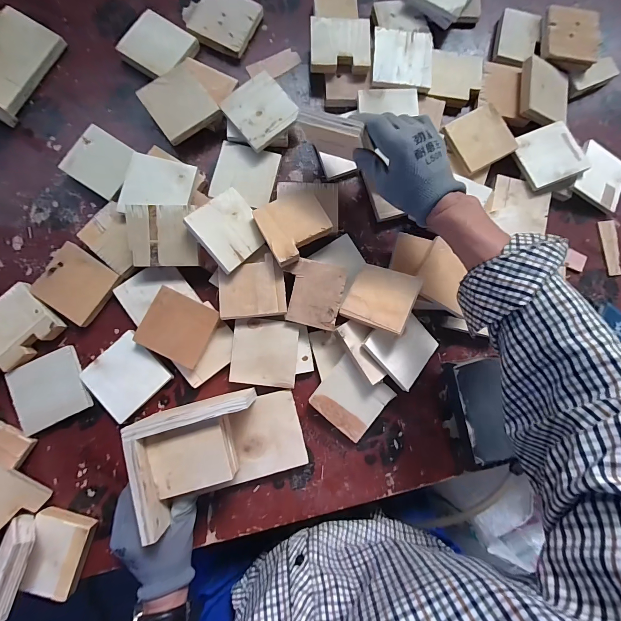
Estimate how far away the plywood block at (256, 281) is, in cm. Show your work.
Endpoints: (218, 287), (285, 287)
Real size ~ 9.5 cm
Apparent size = 285 - 218 = 67 px
Focal length ~ 320 px
Depth = focal length * real size / apparent size = 320 * 9.5 / 67 = 45.4 cm
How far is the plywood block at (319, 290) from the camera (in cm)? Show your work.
Endpoints: (321, 262), (307, 326)
Real size ~ 9.2 cm
Apparent size = sqrt((321 - 307)**2 + (326 - 262)**2) = 66 px
Depth = focal length * real size / apparent size = 320 * 9.2 / 66 = 44.6 cm
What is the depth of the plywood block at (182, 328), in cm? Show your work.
Endpoints: (146, 312), (208, 343)
Real size ~ 9.5 cm
Apparent size = sqrt((208 - 146)**2 + (343 - 312)**2) = 69 px
Depth = focal length * real size / apparent size = 320 * 9.5 / 69 = 44.1 cm
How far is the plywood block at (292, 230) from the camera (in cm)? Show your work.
Endpoints: (265, 241), (323, 209)
Real size ~ 9.3 cm
Apparent size = sqrt((323 - 265)**2 + (241 - 209)**2) = 66 px
Depth = focal length * real size / apparent size = 320 * 9.3 / 66 = 45.1 cm
